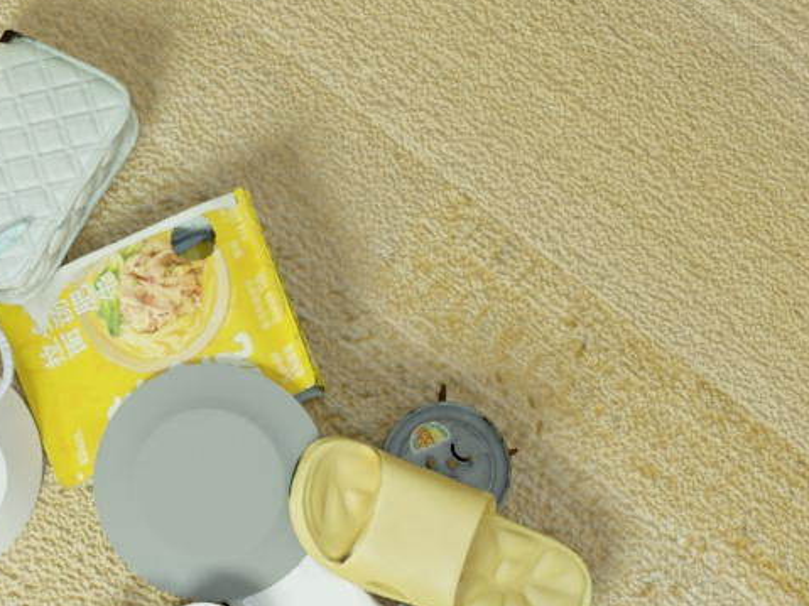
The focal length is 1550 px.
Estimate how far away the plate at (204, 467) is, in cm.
114.9
